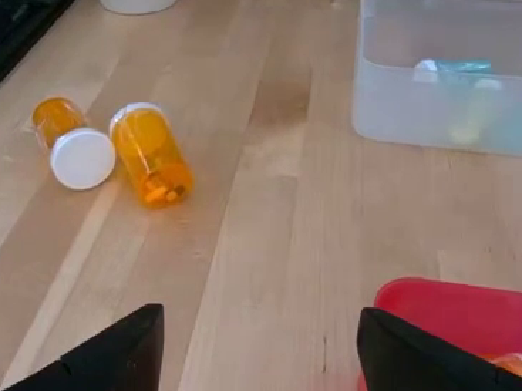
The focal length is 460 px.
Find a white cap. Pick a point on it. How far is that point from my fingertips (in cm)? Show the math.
Where the fingertips would meet: at (264, 329), depth ≈ 11.0 cm
White cap: at (83, 154), depth ≈ 31.9 cm
Forward = object depth − fingertip depth = 31.9 − 11.0 = 20.9 cm
Right of the fingertips ≈ -10.6 cm
Down from the fingertips ≈ -8.5 cm
Straight-line distance = √(forward² + right² + down²) = √(20.9² + (-10.6)² + (-8.5)²) = 24.9 cm
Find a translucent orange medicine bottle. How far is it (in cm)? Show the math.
Position in the image: (150, 154)
Edges: (127, 105), (172, 203)
Apparent span = √((172 − 127)² + (203 − 105)²) = 108 px
Physical span ≈ 7.8 cm
Depth = focal length × physical span / apparent span = 460 × 7.8 / 108 = 33.2 cm
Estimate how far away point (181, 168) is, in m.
0.318
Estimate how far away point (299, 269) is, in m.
0.292
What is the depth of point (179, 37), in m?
0.482
